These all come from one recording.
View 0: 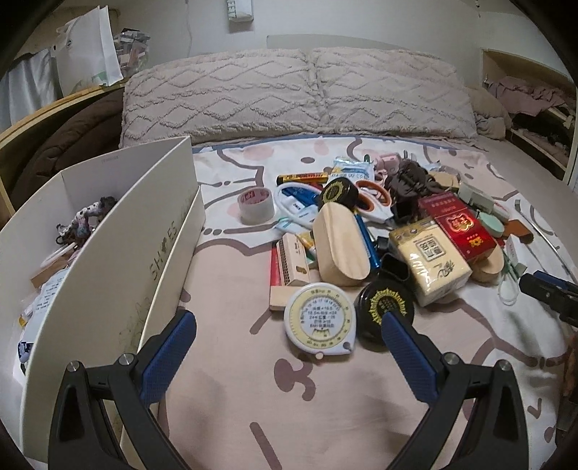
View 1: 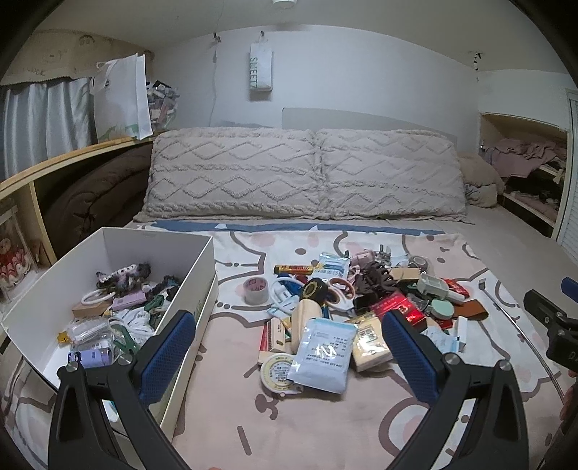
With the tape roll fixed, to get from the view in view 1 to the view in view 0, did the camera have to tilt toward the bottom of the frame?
yes
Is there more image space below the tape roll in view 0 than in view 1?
yes
